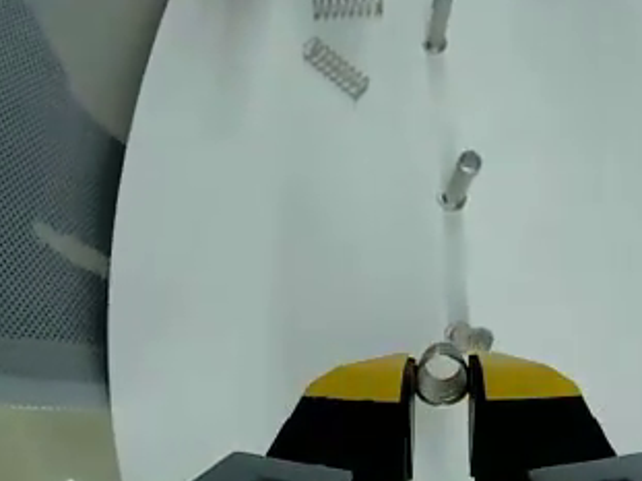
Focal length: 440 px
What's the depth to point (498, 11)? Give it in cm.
27.1 cm
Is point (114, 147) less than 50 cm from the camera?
yes
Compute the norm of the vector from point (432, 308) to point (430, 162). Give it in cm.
8.8 cm
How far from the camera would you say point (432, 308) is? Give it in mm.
235 mm
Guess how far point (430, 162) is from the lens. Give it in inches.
10.0 in
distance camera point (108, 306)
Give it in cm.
28.9 cm
